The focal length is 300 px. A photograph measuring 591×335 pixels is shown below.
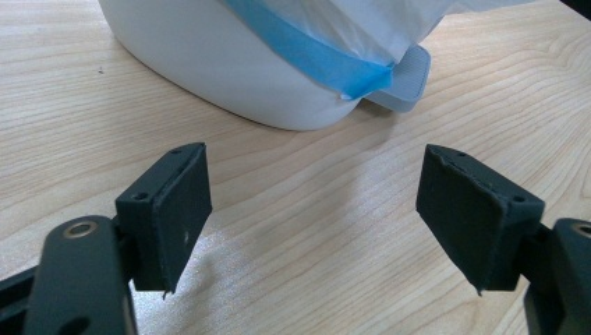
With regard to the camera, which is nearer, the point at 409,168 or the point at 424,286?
the point at 424,286

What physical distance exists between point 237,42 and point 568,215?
239 millimetres

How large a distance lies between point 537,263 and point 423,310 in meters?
0.088

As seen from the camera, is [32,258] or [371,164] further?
[371,164]

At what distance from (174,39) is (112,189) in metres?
0.080

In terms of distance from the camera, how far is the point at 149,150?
0.157m

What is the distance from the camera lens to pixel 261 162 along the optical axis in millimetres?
169

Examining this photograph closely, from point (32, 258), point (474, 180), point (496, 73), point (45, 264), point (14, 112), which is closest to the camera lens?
point (45, 264)

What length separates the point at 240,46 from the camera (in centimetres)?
13.8

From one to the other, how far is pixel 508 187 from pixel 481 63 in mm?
268

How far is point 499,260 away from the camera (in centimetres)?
7.6

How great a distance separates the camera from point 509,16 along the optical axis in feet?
1.231

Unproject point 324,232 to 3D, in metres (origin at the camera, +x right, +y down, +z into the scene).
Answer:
(0.015, 0.033, 0.155)

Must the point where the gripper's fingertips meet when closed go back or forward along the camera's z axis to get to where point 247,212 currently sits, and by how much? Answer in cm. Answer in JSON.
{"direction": "forward", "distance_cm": 3.7}

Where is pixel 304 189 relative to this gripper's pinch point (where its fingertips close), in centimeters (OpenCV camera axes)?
(-0.5, 0.4, 5.3)

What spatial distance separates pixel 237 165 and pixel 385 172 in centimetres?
9.0

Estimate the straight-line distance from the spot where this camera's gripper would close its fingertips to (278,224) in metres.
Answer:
0.047

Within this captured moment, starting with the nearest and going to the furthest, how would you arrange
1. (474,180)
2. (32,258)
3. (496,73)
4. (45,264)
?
1. (45,264)
2. (474,180)
3. (32,258)
4. (496,73)

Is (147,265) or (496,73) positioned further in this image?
(496,73)

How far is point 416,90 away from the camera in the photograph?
190mm

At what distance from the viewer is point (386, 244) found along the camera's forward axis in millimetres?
160

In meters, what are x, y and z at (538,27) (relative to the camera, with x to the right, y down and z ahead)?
(0.306, -0.177, 0.378)

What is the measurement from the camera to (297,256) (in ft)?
0.475

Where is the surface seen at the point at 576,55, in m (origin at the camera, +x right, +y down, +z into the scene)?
(0.334, -0.134, 0.358)

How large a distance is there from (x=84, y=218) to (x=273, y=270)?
0.281ft

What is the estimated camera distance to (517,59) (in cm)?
31.5

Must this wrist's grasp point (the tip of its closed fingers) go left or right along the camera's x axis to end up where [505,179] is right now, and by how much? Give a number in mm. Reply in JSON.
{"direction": "right", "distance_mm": 47}
